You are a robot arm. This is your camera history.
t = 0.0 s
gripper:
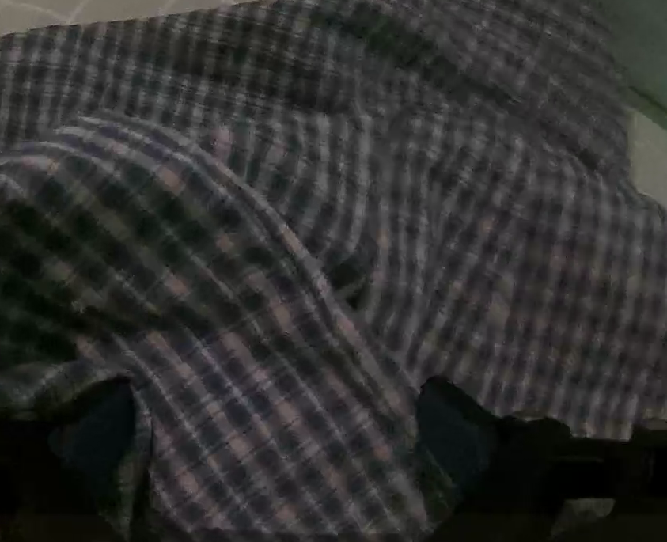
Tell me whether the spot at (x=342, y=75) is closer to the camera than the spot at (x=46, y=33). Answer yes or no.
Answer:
No.
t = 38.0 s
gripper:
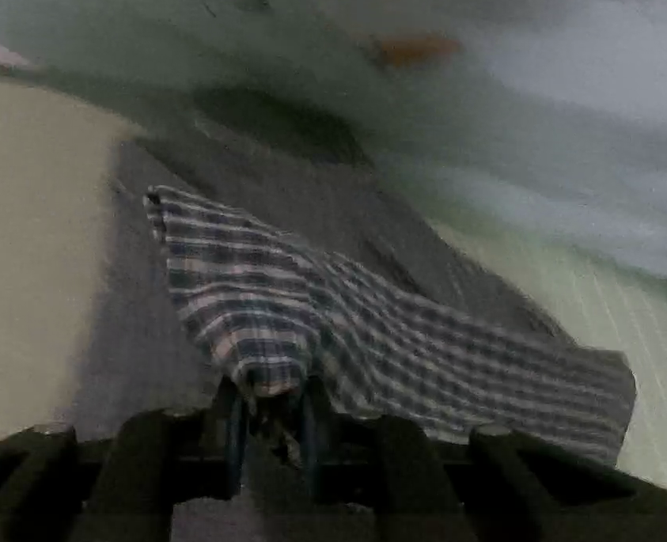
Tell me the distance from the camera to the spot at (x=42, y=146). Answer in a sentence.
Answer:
The distance from the camera to the spot at (x=42, y=146) is 41.2cm.
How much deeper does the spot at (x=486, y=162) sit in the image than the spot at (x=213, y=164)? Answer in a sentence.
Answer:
The spot at (x=486, y=162) sits deeper in the scene than the spot at (x=213, y=164), by 7.8cm.
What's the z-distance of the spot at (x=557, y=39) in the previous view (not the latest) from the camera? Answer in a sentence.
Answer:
The spot at (x=557, y=39) in the previous view (not the latest) appears at a camera distance of 30.1cm.
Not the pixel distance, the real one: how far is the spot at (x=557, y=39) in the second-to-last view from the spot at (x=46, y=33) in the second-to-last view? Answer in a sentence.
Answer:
In the real scene, the spot at (x=557, y=39) in the second-to-last view and the spot at (x=46, y=33) in the second-to-last view are separated by 27.0cm, point to point.
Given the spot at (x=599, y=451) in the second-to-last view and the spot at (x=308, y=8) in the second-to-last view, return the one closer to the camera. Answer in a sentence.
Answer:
For the spot at (x=599, y=451) in the second-to-last view versus the spot at (x=308, y=8) in the second-to-last view, closer to the camera is the spot at (x=599, y=451) in the second-to-last view.
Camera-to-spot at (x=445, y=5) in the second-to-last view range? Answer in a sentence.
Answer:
From where the picture was taken, the spot at (x=445, y=5) in the second-to-last view is about 27.4cm away.
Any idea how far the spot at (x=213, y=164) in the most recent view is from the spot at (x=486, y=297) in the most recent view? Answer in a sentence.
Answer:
The real-world distance between the spot at (x=213, y=164) in the most recent view and the spot at (x=486, y=297) in the most recent view is approximately 23.3cm.
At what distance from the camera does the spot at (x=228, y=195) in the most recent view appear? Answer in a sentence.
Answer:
The camera is separated from the spot at (x=228, y=195) in the most recent view by 40.3cm.
